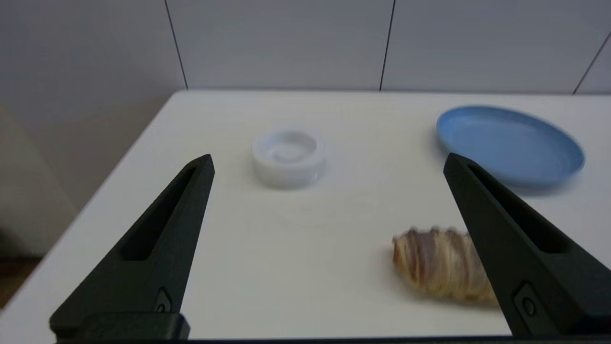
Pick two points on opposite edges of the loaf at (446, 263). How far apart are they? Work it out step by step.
Actual span ≈ 6.9 cm
Edges: (441, 298), (452, 227)
Apparent span = √((452 - 441)² + (298 - 227)²) = 72 px
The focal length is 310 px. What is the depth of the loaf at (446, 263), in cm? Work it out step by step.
Depth = focal length · actual span / apparent span = 310 · 6.9 / 72 = 29.7 cm
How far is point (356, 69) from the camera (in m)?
0.606
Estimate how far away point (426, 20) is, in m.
0.546
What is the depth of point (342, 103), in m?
0.589
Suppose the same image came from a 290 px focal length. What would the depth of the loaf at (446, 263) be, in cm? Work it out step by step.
Depth = focal length · actual span / apparent span = 290 · 6.9 / 72 = 27.8 cm
